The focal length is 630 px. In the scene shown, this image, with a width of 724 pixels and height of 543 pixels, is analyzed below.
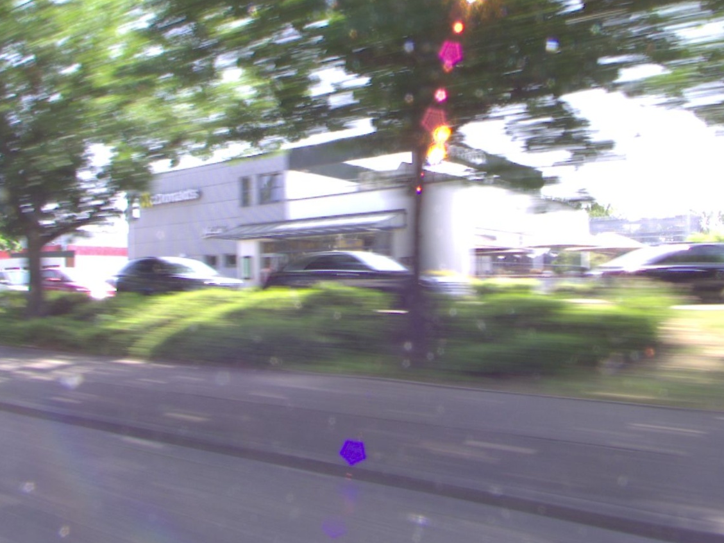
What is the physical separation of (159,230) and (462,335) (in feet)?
111

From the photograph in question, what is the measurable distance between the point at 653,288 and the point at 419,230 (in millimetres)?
5062

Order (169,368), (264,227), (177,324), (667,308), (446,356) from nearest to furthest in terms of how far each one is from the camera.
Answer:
(446,356) → (169,368) → (667,308) → (177,324) → (264,227)

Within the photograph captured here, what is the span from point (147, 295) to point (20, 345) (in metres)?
3.25

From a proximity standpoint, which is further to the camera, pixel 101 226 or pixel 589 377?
pixel 101 226

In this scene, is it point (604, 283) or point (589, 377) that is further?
point (604, 283)

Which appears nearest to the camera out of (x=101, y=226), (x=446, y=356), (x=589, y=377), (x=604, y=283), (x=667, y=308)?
(x=589, y=377)

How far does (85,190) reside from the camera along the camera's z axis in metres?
17.5

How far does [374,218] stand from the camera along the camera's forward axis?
101 feet

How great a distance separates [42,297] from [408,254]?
1188 centimetres

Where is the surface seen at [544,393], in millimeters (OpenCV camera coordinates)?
(2193, 1414, 7441)

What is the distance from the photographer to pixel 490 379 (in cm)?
860

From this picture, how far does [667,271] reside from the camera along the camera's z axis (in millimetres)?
12693

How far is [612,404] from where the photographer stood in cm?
680

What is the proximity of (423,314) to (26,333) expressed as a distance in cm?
985

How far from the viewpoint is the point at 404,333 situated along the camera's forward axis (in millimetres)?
9360

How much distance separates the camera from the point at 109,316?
13889mm

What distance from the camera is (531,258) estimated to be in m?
33.8

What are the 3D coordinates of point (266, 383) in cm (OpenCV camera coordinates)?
(-131, 149, 875)

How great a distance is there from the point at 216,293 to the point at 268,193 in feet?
74.3

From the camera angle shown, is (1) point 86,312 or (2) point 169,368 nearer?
(2) point 169,368

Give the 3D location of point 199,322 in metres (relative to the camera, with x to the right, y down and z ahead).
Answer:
(-3.04, 0.91, 11.95)

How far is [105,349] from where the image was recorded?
12592 mm
